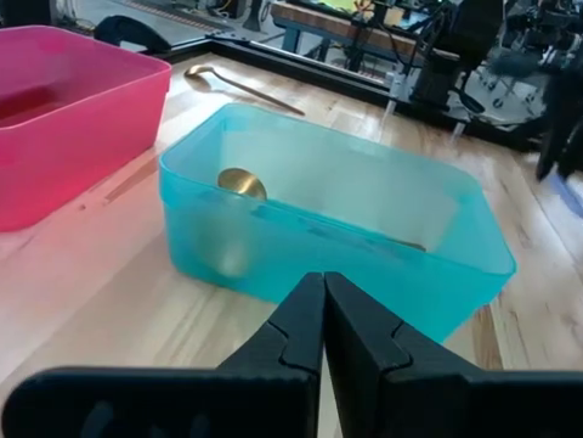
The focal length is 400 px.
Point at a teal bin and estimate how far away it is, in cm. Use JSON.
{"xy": [367, 202], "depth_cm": 30.8}
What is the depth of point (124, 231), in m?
0.25
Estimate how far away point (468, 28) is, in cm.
52.7
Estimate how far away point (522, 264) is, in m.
0.33
